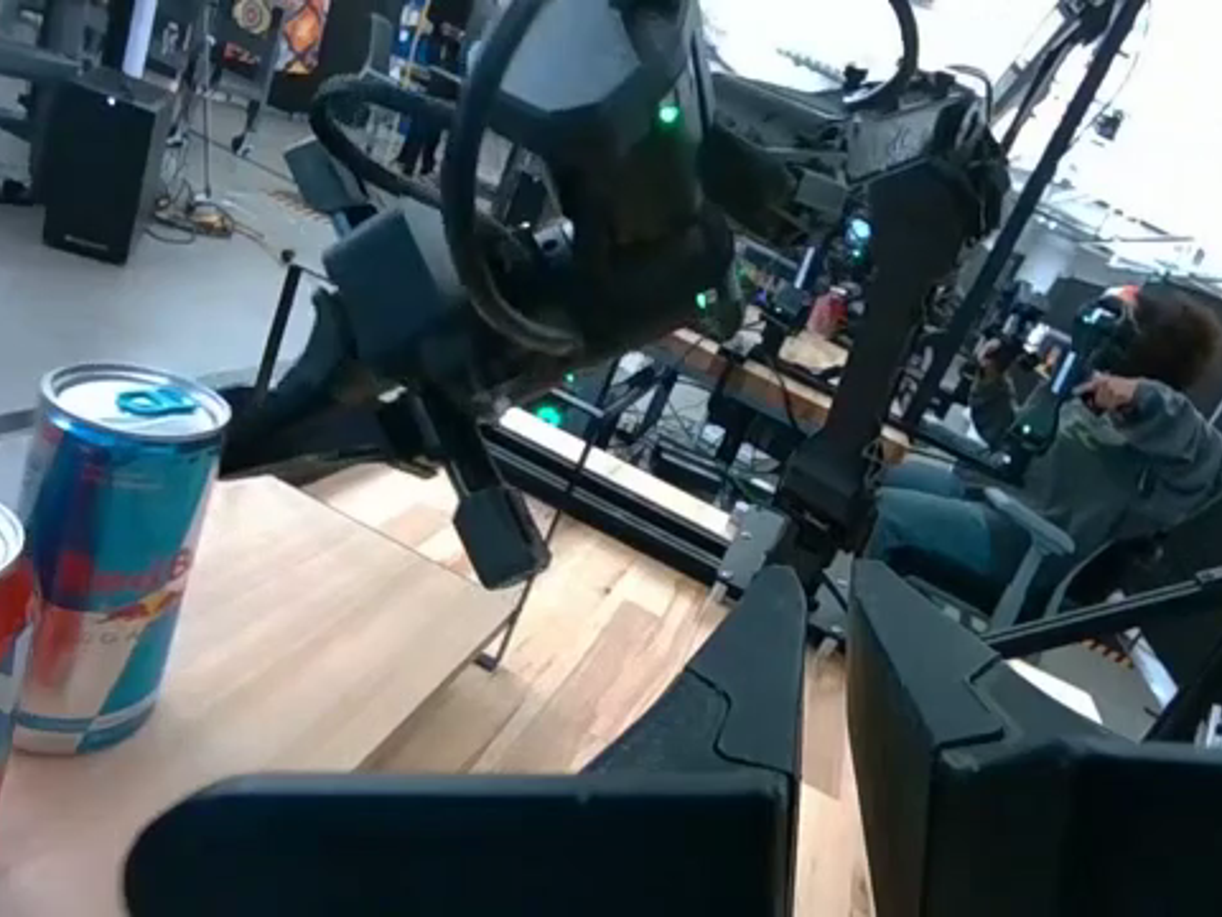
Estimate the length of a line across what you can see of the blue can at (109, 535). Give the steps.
Physical size ≈ 14.4 cm
Endpoints: (69, 754), (141, 368)
Size in pixels = √((141 - 69)² + (754 - 368)²) = 393 px
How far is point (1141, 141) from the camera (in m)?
4.77
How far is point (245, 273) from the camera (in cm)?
365.7
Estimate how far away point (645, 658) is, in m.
0.61
